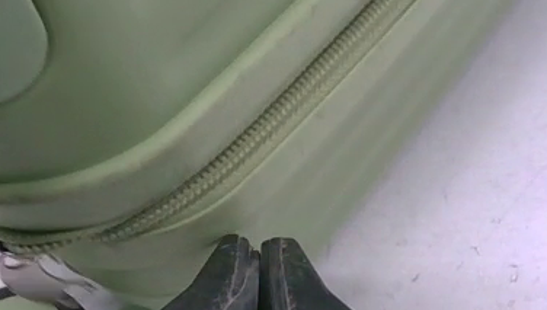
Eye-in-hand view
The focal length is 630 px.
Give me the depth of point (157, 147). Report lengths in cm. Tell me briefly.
Roughly 12 cm from the viewpoint.
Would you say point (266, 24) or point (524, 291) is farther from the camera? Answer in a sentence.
Point (524, 291) is the farther one.
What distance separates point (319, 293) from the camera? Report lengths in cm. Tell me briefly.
10 cm, roughly.
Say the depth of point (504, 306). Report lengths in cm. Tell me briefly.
About 23 cm.
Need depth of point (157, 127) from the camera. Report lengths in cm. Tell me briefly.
Looks like 12 cm.
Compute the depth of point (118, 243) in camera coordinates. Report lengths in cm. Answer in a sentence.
It's about 13 cm away.
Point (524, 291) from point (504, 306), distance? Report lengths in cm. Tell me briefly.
Straight line: 1 cm.
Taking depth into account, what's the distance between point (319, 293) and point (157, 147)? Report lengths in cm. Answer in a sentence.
The distance is about 4 cm.
